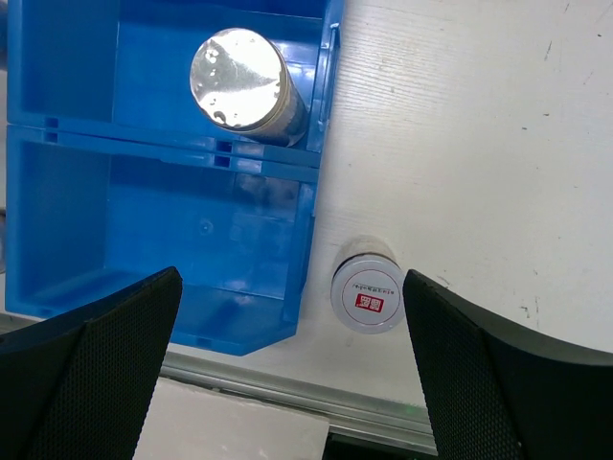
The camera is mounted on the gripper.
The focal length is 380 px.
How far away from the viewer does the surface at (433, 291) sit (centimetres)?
Approximately 11.7 cm.
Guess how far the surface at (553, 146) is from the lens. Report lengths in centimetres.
That's 34.6 cm.
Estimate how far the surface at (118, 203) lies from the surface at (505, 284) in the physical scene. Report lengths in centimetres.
roughly 40.8 cm
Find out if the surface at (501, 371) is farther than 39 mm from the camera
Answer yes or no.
Yes.
